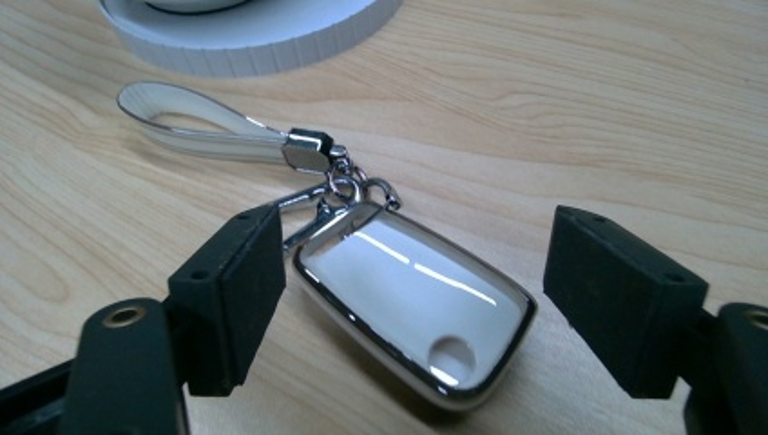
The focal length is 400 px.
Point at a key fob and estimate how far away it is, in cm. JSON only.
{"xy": [433, 310], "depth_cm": 10.8}
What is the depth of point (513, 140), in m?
0.160
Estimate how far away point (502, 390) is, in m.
0.113
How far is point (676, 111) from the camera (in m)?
0.167
